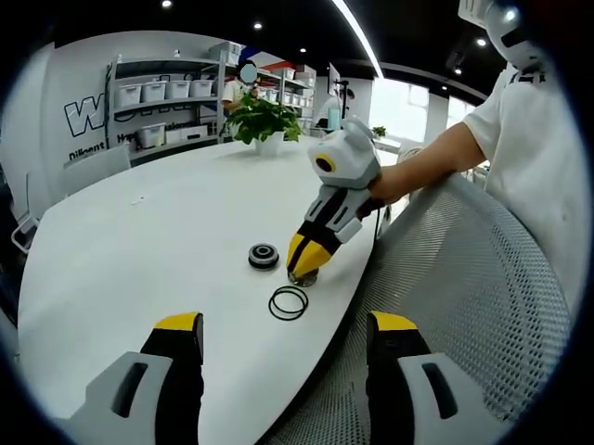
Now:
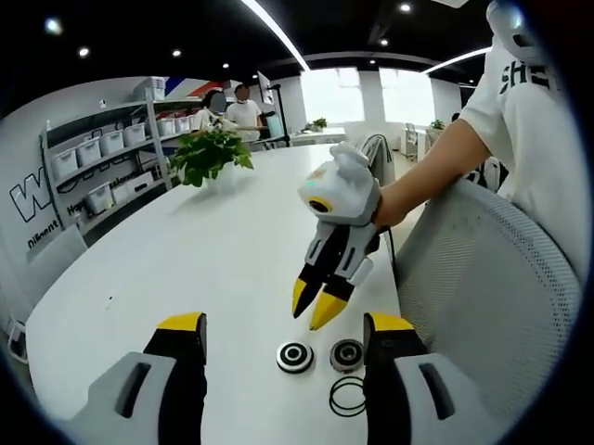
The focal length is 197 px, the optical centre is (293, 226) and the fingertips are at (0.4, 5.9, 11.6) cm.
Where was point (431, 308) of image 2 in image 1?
[400, 277]
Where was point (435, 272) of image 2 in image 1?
[411, 247]
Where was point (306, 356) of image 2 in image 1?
[272, 255]
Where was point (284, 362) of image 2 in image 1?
[254, 254]
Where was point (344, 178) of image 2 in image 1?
[350, 143]
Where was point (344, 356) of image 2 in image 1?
[303, 279]
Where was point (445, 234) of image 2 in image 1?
[428, 218]
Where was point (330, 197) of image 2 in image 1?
[336, 156]
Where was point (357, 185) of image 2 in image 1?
[361, 152]
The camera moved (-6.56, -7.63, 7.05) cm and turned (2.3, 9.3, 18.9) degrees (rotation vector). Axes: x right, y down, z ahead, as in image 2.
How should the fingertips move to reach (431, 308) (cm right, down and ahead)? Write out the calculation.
In image 1: (400, 277)
Lens distortion: too large to triangulate
Estimated depth ≈ 20.1 cm
Right of the camera ≈ 18.7 cm
Down from the camera ≈ 11.2 cm
From the fingertips = (right, down, depth) - fingertips = (18.7, 11.2, 20.1) - (0.4, 5.9, 11.6) = (18.3, 5.3, 8.5) cm
Between the fingers? no
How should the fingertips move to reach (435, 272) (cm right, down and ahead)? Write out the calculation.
In image 1: (411, 247)
Lens distortion: too large to triangulate
Estimated depth ≈ 22.1 cm
Right of the camera ≈ 20.3 cm
Down from the camera ≈ 6.6 cm
From the fingertips = (right, down, depth) - fingertips = (20.3, 6.6, 22.1) - (0.4, 5.9, 11.6) = (19.9, 0.7, 10.5) cm
Between the fingers? no
